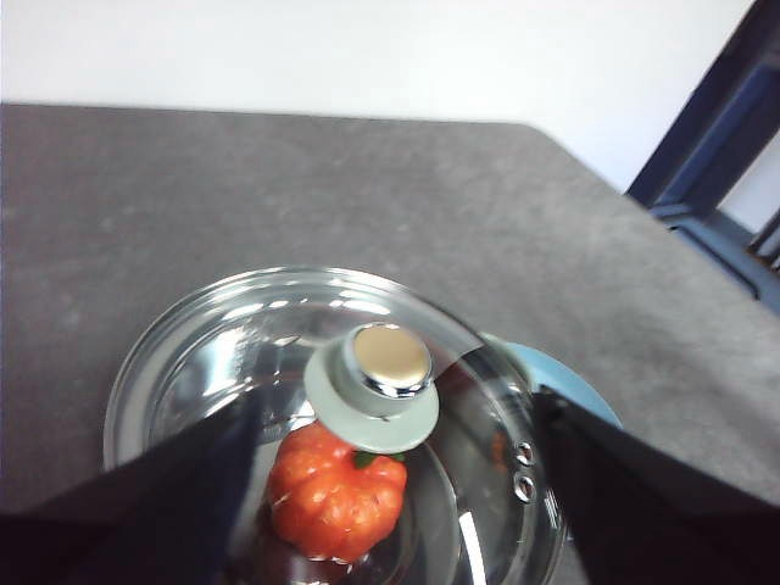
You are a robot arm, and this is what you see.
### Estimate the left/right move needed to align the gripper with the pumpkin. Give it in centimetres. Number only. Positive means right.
-3.4

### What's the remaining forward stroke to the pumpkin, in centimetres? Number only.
13.1

